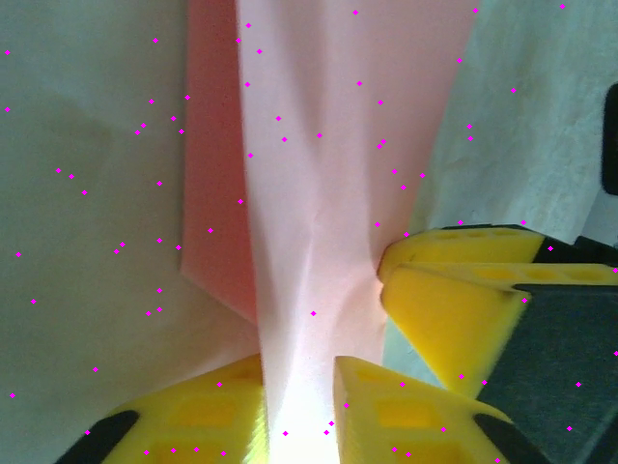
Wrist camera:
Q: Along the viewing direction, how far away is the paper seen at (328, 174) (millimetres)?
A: The paper seen at (328, 174) appears at a camera distance of 105 millimeters.
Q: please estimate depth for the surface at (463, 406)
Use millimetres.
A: From the viewpoint of this photo, the surface at (463, 406) is 66 millimeters away.
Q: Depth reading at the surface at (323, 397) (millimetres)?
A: From the viewpoint of this photo, the surface at (323, 397) is 147 millimeters away.
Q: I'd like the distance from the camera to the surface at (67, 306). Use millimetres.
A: Along the camera's viewing axis, the surface at (67, 306) is 69 millimeters out.
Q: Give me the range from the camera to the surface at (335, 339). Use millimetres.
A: Measured from the camera, the surface at (335, 339) is 138 millimeters away.
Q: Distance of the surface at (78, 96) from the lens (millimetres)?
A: The surface at (78, 96) has a depth from the camera of 60 millimeters.
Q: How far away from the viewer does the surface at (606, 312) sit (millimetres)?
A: The range from the camera to the surface at (606, 312) is 89 millimeters.
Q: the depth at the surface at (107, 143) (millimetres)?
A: The photo places the surface at (107, 143) at a depth of 65 millimeters.
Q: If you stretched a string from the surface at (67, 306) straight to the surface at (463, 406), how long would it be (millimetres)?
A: The Euclidean distance from the surface at (67, 306) to the surface at (463, 406) measures 74 millimeters.
